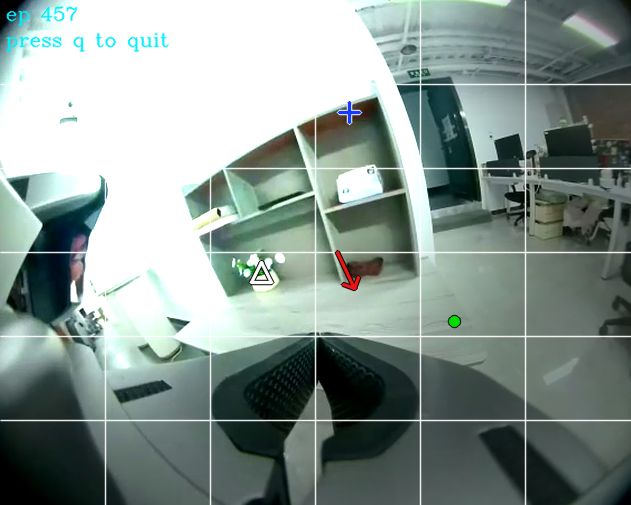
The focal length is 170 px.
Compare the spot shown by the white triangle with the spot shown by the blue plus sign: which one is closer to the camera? The spot shown by the blue plus sign.
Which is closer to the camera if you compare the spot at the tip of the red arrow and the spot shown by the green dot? The spot shown by the green dot.
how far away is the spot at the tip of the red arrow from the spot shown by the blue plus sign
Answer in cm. 54.6 cm.
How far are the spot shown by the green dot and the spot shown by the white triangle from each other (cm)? 68.6 cm.
